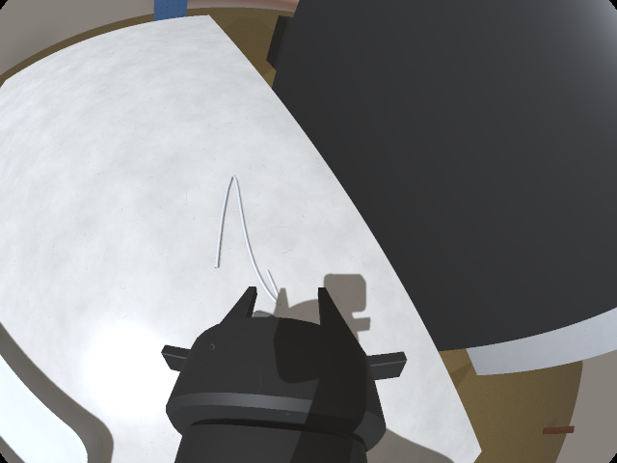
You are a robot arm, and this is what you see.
How far is the surface at [524, 204] to the surface at [123, 94]?
1) 77 cm 2) 152 cm
=> 1
Which is closer to where the photo was taken from, the surface at [431, 120] or the surface at [188, 190]?
1) the surface at [188, 190] 2) the surface at [431, 120]
=> 1
Let me know the depth of the surface at [123, 94].
1) 26 cm 2) 8 cm 3) 5 cm 4) 15 cm
=> 1
For this image, determine the depth of the surface at [524, 204].
1) 17 cm 2) 9 cm 3) 34 cm 4) 66 cm
=> 3
